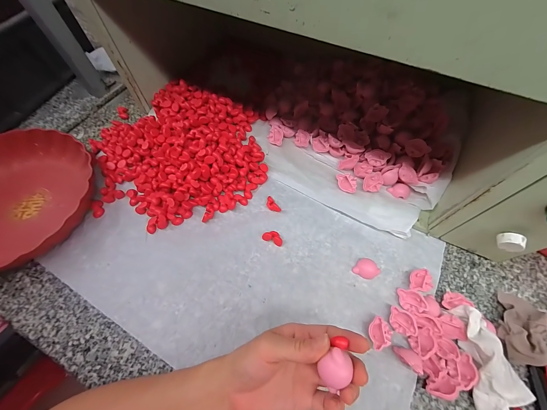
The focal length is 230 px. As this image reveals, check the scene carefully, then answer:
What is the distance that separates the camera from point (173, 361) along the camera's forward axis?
0.287 m

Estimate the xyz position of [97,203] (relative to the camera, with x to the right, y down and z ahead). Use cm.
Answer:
(-28.2, -0.2, 37.7)

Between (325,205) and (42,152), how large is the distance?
510 mm

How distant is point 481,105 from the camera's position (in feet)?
1.257

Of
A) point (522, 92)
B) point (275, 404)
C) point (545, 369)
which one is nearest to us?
point (522, 92)

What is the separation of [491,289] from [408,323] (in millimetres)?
146

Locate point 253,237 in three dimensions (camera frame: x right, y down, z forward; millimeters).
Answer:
(-31, 49, 361)

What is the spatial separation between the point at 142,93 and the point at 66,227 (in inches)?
10.72

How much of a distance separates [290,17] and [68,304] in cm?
43.0

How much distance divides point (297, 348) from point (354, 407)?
14.4cm

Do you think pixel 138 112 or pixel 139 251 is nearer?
pixel 139 251

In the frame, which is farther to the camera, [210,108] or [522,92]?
[210,108]

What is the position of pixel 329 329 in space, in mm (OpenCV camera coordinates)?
(55, 123, 231)

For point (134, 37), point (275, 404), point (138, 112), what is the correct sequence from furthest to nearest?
1. point (138, 112)
2. point (134, 37)
3. point (275, 404)

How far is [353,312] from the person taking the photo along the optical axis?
0.315 metres

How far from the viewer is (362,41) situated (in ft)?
0.658

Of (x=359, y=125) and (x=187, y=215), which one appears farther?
(x=359, y=125)

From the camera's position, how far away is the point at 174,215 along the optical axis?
371 mm

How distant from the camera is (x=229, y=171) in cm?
40.0

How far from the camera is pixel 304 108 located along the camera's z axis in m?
0.437

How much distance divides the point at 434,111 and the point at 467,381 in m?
0.388

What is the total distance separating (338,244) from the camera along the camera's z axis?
0.359 metres

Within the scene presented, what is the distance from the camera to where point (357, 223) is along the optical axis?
14.88 inches
